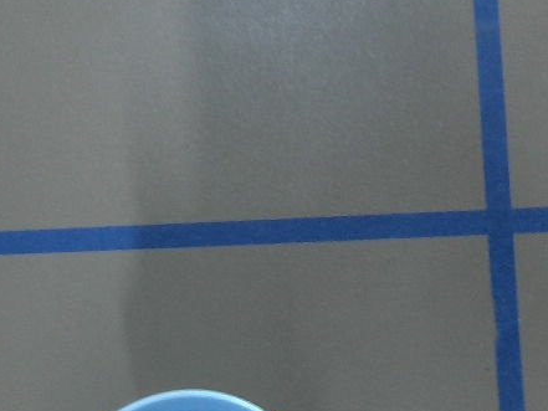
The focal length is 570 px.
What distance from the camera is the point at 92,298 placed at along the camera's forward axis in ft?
0.778

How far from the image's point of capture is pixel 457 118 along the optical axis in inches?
9.19

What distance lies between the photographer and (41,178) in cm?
24.1

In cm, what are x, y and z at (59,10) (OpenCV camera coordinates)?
(-9.1, -8.3, 24.5)

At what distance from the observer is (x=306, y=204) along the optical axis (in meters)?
0.235

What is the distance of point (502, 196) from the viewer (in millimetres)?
231

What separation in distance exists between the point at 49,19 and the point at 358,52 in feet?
0.432

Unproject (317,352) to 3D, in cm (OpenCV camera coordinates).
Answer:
(1.8, 5.9, 23.1)

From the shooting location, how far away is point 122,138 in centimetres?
24.0

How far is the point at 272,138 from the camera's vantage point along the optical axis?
0.237 m

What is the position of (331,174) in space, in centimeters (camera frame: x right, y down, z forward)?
(2.3, -1.3, 23.5)

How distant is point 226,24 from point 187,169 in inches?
2.48

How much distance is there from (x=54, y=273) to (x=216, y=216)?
72mm

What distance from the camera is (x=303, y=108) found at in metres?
0.237

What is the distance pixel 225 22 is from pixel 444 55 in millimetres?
91

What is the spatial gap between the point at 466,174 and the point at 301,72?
7.9 centimetres

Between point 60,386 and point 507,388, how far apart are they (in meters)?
0.182

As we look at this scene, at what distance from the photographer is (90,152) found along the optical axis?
24.1cm
